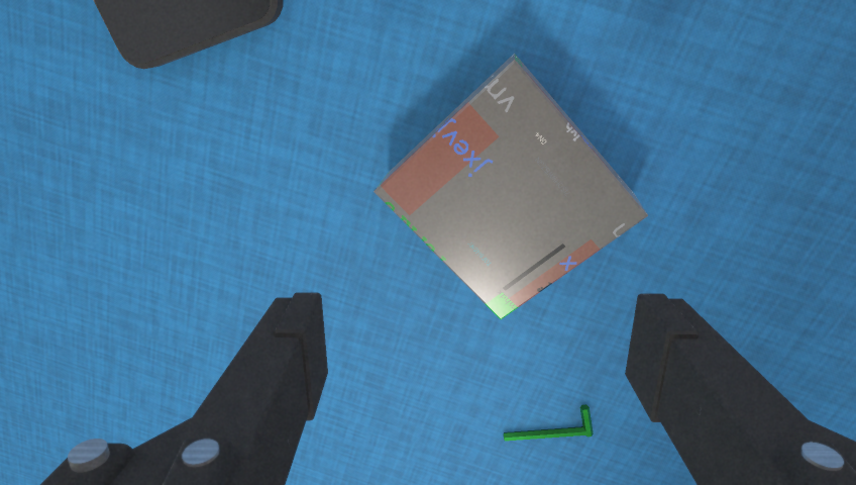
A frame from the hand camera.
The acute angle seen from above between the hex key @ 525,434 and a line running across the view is 14 degrees.
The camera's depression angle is 65 degrees.
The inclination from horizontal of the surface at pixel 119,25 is 0 degrees.
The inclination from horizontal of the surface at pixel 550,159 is 0 degrees.
